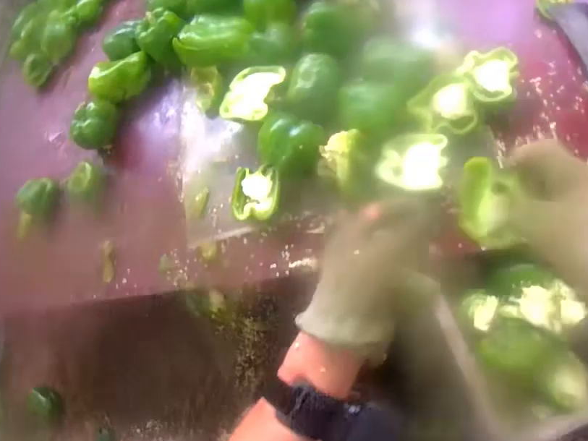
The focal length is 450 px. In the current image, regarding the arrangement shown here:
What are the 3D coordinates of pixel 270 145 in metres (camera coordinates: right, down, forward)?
(-0.029, -0.084, 0.503)

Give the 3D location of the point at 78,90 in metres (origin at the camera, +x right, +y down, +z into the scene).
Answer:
(-0.446, -0.258, 0.795)

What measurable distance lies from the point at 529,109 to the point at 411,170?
164 millimetres

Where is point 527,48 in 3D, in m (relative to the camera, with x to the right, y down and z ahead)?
(0.292, -0.234, 0.496)

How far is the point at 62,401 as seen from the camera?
92.1 cm

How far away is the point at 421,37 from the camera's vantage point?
532mm

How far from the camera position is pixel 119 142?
693mm

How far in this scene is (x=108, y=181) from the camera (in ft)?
2.182

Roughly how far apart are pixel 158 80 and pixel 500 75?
510 millimetres

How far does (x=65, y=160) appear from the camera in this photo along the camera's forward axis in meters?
0.725

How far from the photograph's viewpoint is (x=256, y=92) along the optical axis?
554 mm

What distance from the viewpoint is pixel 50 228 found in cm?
67.1

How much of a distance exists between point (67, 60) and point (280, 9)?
0.508 metres

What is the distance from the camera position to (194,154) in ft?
2.027

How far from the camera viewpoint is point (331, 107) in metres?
0.519
